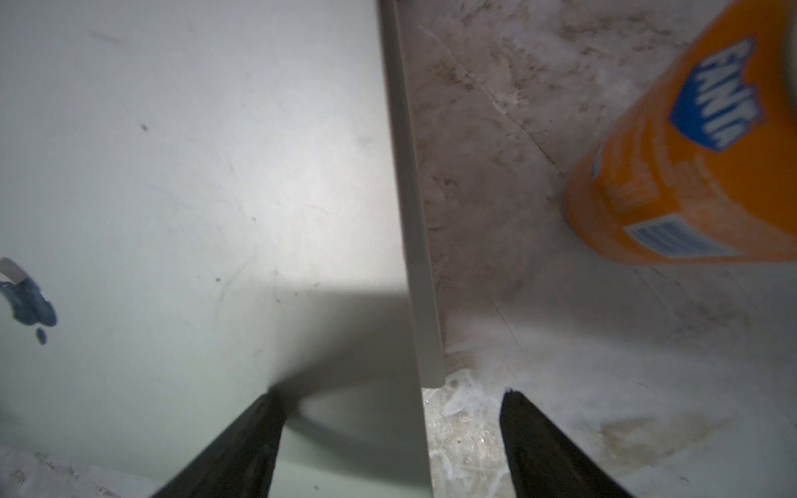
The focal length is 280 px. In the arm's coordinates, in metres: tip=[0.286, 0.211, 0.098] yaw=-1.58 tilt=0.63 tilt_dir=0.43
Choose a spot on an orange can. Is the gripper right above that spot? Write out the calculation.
Orange can: pixel (690, 172)
Spot straight below the gripper: (434, 346)
Offset right in the image ≈ 0.078 m
Offset up in the image ≈ 0.066 m
Image right, in the arm's axes = (cos(yaw), sin(yaw)) = (cos(-1.58), sin(-1.58)) = (-0.009, -1.000)
Image up, in the arm's axes = (-sin(yaw), cos(yaw)) = (1.000, -0.009)
Move = offset right * image right + offset up * image up = 0.078 * (-0.009, -1.000) + 0.066 * (1.000, -0.009) = (0.065, -0.079) m
Target = tip + move = (0.286, 0.211) + (0.065, -0.079) = (0.351, 0.132) m
Length of the move = sqrt(0.065^2 + (-0.079)^2) = 0.102 m
Lined up (within 0.02 m)? 0.102 >= 0.02, so no
